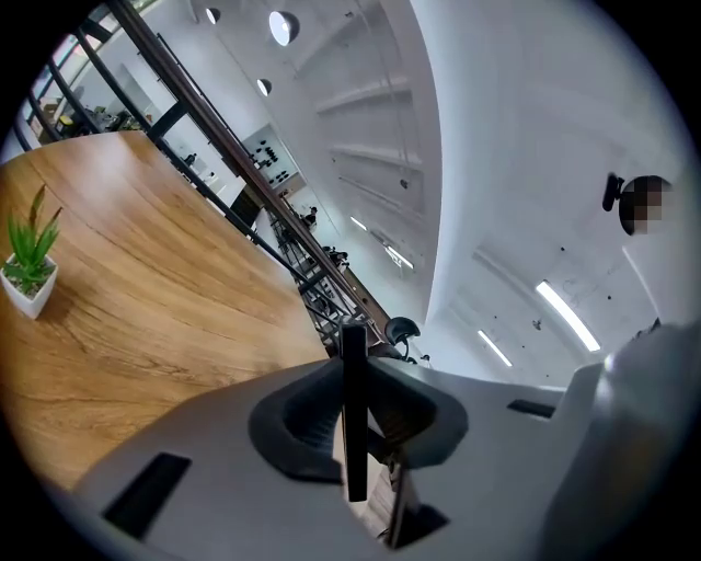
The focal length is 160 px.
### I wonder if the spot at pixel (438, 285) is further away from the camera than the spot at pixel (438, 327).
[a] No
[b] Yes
[a]

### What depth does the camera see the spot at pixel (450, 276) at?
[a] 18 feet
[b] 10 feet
[b]

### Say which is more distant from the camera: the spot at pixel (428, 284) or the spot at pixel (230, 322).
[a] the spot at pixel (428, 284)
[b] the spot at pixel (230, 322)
[a]

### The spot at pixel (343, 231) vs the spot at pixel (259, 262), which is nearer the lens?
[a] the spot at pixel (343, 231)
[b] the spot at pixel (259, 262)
[b]

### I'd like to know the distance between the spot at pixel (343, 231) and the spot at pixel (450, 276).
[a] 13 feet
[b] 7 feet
[a]

